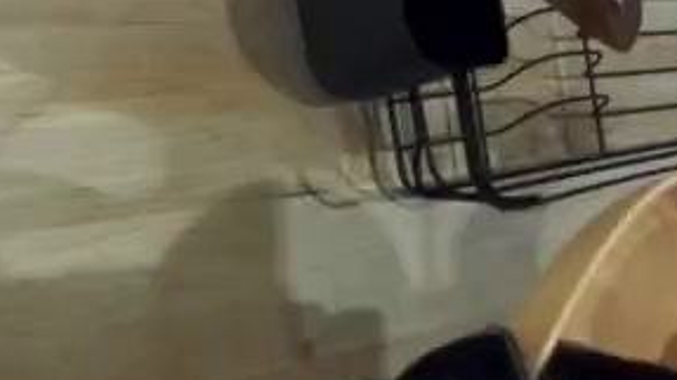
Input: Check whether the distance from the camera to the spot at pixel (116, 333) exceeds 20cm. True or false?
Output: true
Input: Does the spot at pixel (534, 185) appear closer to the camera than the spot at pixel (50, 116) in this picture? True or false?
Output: false
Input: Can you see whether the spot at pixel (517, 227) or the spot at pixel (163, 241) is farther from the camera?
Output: the spot at pixel (517, 227)
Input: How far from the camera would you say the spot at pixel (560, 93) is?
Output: about 60.1cm
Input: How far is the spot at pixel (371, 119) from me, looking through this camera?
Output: about 50.6cm
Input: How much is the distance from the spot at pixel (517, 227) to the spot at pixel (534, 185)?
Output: about 3.2cm
